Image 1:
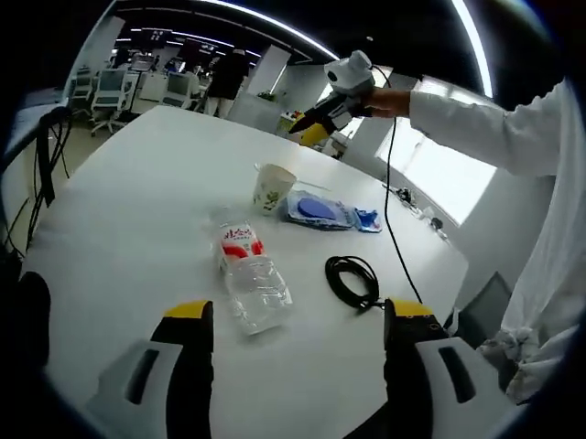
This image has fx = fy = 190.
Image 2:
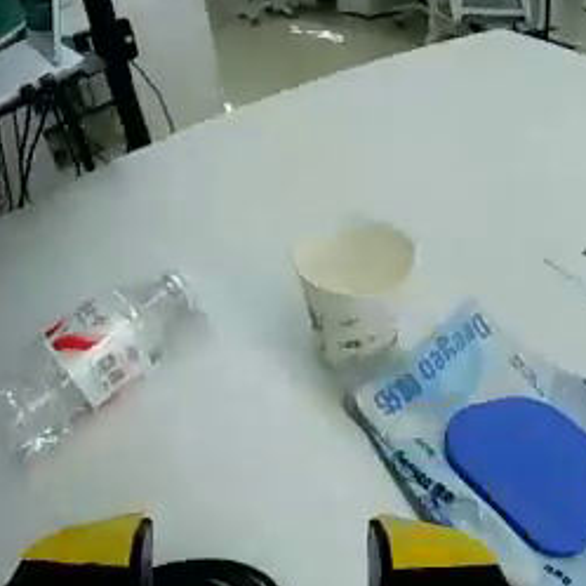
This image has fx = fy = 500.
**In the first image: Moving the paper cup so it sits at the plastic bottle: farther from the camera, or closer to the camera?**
closer

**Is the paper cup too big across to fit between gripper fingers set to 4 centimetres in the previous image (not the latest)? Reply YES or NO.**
YES

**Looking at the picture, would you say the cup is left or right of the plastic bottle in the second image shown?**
right

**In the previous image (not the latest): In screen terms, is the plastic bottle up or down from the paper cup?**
down

